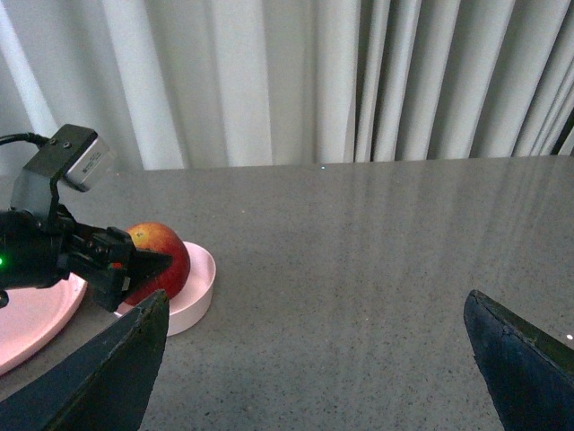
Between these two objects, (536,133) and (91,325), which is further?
(536,133)

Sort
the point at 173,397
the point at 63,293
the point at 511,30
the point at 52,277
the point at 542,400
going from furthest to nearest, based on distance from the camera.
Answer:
the point at 511,30, the point at 63,293, the point at 173,397, the point at 52,277, the point at 542,400

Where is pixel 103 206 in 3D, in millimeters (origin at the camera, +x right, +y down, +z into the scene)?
(-307, -21, 594)

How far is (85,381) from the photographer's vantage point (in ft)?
0.215

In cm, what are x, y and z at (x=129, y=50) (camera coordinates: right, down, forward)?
(-26.0, -27.9, 58.5)

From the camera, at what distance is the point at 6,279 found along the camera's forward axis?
0.805ft

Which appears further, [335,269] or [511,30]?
[511,30]

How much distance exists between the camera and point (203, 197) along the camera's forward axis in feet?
2.035

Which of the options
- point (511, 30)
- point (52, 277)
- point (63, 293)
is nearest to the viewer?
point (52, 277)

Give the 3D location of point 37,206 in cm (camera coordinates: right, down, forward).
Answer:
(-18.2, -1.0, 25.7)

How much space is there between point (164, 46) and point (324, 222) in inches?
15.88

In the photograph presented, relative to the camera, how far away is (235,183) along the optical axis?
664mm

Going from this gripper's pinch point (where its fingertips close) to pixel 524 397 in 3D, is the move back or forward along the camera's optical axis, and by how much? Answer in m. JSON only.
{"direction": "back", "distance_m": 0.022}

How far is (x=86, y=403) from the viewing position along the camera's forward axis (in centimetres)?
6.5

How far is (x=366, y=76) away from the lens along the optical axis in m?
0.615

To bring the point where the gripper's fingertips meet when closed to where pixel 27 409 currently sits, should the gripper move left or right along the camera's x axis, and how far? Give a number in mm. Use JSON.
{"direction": "left", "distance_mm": 51}

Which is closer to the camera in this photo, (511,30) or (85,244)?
(85,244)

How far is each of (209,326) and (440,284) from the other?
27.7 cm

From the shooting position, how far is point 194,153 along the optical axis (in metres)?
0.731

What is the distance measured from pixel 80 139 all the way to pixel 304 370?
27.4 centimetres

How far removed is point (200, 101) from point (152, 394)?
51.9 cm

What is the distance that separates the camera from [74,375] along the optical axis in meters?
0.067

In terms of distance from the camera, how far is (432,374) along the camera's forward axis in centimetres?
33.1

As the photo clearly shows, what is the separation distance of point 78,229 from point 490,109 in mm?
722

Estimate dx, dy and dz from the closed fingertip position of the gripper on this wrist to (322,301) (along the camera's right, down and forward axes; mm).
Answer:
(32, 71, 310)

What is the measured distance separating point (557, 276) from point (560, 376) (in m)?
0.474

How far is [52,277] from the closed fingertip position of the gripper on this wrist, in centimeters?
25.8
